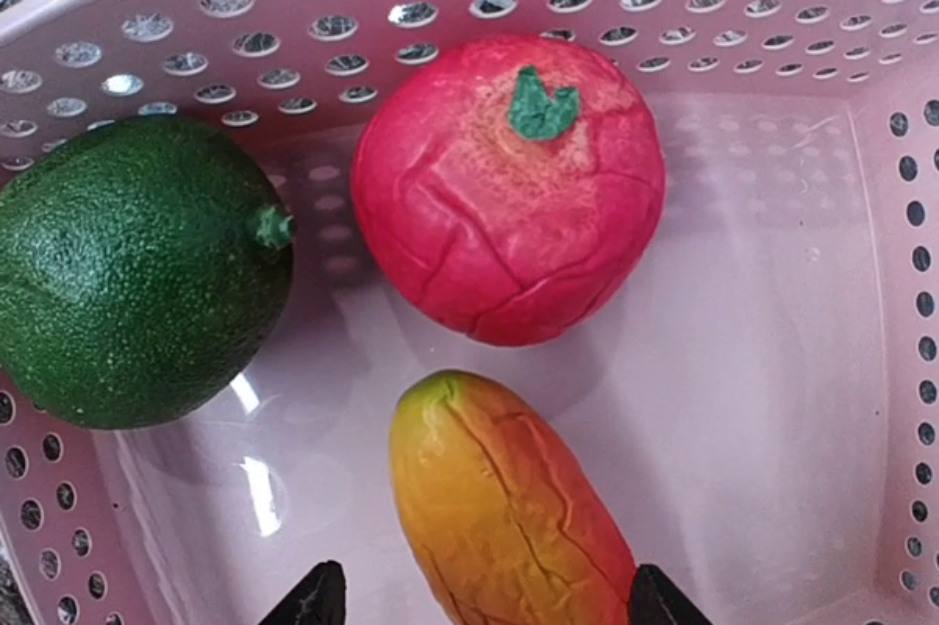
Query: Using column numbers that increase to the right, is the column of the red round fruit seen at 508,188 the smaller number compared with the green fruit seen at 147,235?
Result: No
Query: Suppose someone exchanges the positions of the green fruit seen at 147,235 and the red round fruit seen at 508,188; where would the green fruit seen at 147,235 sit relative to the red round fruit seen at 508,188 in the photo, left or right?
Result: Right
